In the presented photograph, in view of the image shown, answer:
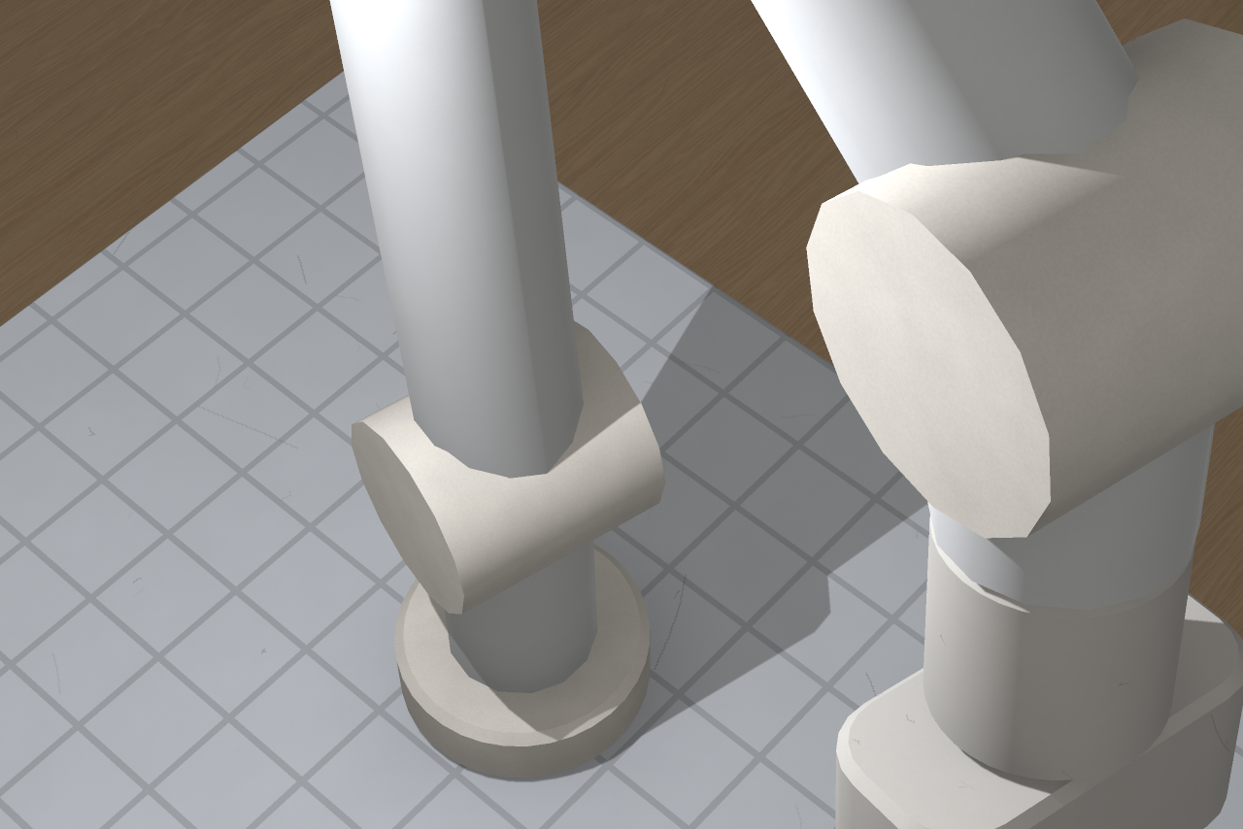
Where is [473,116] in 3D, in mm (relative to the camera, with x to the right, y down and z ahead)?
(-45, -90, 700)

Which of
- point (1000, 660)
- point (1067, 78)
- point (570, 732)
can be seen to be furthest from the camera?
point (570, 732)

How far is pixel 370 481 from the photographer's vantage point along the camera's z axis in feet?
2.877

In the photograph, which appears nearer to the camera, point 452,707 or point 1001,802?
point 1001,802

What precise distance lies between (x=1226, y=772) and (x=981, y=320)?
8.32 inches

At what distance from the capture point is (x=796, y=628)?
3.290ft

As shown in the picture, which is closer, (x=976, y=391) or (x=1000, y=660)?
(x=976, y=391)

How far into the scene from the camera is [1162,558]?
1.699ft

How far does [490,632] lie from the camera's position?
35.79 inches

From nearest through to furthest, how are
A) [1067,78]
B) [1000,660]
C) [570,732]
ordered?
[1067,78]
[1000,660]
[570,732]

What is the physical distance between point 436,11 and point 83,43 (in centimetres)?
166.5

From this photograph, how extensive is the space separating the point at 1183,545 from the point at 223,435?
62.8 cm

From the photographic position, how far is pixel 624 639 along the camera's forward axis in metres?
0.960

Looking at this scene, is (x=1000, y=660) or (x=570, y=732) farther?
(x=570, y=732)

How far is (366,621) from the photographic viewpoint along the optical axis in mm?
1008

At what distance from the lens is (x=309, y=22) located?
2259mm

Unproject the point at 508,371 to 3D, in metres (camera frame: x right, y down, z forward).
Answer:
(-0.038, -0.015, 0.787)

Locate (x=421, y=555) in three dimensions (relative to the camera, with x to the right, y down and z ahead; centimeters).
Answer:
(-7.4, 5.2, 86.1)

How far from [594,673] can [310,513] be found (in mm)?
169

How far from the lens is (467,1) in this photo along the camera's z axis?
669mm

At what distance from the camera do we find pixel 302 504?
1.045 meters

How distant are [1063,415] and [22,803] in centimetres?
62.7

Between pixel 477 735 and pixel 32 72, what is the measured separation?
4.778 ft
